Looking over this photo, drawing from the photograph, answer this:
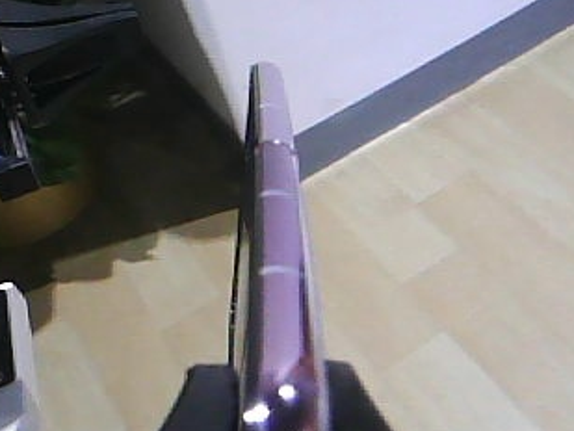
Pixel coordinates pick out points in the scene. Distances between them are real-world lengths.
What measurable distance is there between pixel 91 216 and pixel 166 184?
0.16 meters

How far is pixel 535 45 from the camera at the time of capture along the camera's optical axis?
1.82 metres

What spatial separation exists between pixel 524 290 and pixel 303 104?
48.3cm

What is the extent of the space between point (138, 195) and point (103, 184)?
9.5cm

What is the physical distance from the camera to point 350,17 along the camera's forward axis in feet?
5.08

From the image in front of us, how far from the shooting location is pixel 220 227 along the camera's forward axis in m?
1.68

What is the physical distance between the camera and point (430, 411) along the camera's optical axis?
52.35 inches

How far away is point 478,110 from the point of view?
1738mm

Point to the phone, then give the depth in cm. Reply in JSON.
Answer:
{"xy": [273, 235], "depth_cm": 14.1}

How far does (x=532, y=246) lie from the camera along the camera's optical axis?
1.49m

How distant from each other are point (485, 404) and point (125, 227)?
76.4cm

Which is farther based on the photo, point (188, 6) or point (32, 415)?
point (188, 6)

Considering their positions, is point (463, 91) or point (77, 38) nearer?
point (77, 38)

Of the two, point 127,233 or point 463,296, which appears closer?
point 463,296

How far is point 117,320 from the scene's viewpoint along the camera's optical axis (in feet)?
5.20

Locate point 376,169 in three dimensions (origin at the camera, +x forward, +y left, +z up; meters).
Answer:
(1.692, -0.163, 0.083)

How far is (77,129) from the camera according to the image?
1.59 meters

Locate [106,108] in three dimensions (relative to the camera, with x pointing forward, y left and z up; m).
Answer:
(2.015, 0.397, 0.235)
